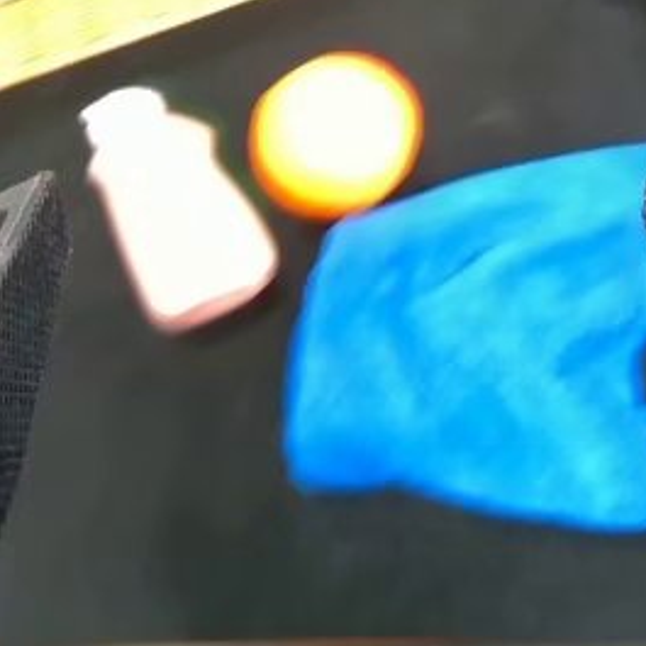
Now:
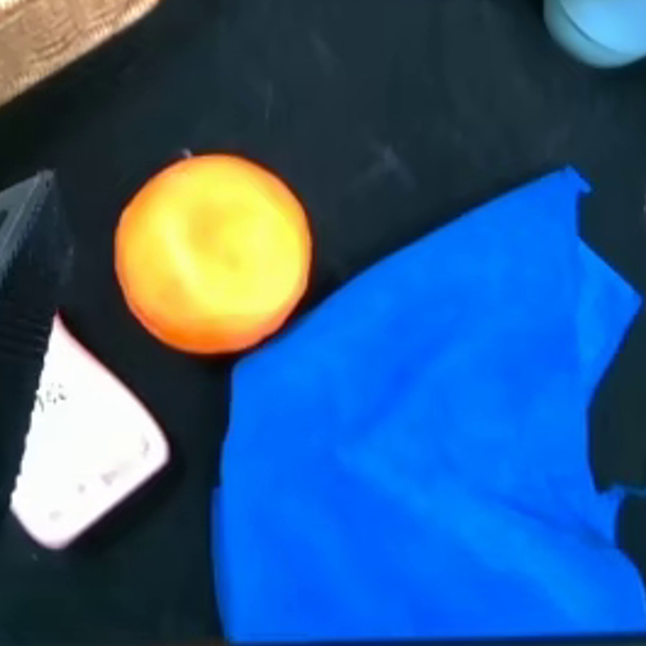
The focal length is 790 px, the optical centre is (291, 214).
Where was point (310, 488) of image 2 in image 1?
[380, 319]
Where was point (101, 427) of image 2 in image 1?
[223, 238]
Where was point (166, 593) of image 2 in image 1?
[249, 388]
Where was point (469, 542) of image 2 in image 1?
[510, 395]
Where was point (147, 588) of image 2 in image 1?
[235, 381]
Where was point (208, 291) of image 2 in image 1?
[324, 151]
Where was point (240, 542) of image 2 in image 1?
[314, 342]
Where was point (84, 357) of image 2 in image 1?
[220, 189]
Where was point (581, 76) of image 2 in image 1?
out of view
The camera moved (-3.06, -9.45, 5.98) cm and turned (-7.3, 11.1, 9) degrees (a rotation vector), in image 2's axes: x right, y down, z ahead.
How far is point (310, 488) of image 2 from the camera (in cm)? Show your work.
Same point in image 1: (380, 319)
Lens distortion: small
Without the rotation = (380, 319) rotated by (7.3, -11.1, -9) degrees = (234, 215)
Disparity in y = 215 - 488 = -273 px
Pixels from centre = 215 - 214 = 1 px
Depth = (focal length * move down - pixels from centre * move ahead) / disparity = (790 * (-9.45) - 1 * 5.98) / (-273) = (-7465.5 - 5.98) / (-273) = -7471.48 / (-273) = 27.4 cm
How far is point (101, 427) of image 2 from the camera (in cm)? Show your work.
Same point in image 1: (223, 238)
Lens distortion: small
Without the rotation = (223, 238) rotated by (7.3, -11.1, -9) degrees = (61, 159)
Disparity in y = 159 - 427 = -268 px
Pixels from centre = 159 - 214 = -55 px
Depth = (focal length * move down - pixels from centre * move ahead) / disparity = (790 * (-9.45) - (-55) * 5.98) / (-268) = (-7465.5 - (-328.9)) / (-268) = -7136.6 / (-268) = 26.6 cm
